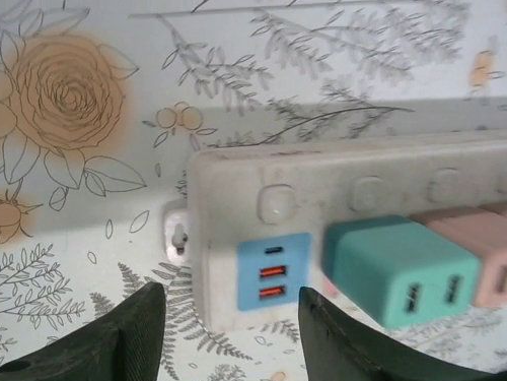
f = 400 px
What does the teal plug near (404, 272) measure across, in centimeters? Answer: 6.0 centimeters
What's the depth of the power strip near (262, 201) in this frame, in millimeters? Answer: 157 millimeters
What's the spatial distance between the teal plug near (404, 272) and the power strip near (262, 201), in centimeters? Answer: 5.8 centimeters
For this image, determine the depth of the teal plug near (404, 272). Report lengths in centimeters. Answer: 13.5 centimeters
